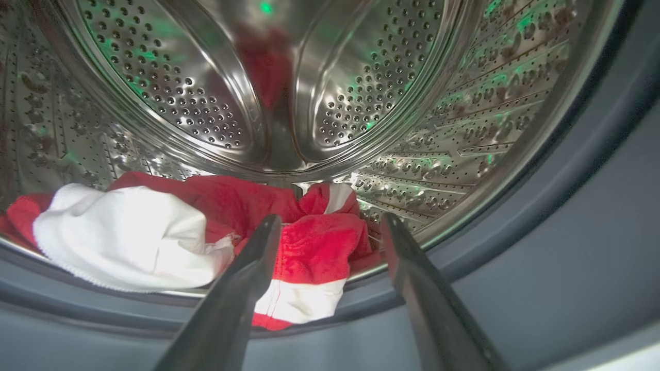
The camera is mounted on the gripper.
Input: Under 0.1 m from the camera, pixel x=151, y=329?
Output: No
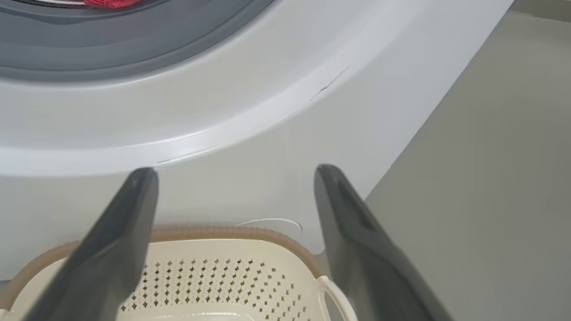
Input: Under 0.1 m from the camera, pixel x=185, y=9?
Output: No
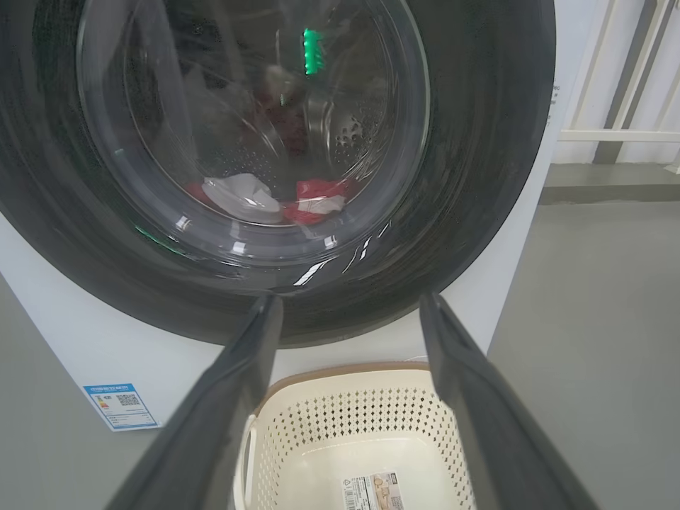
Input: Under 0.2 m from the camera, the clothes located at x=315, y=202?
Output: No
